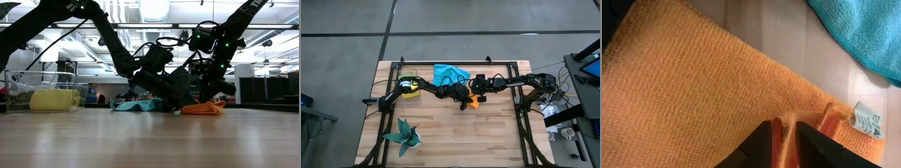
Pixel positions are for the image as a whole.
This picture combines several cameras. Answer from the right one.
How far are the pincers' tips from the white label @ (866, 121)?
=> Around 6.0 centimetres.
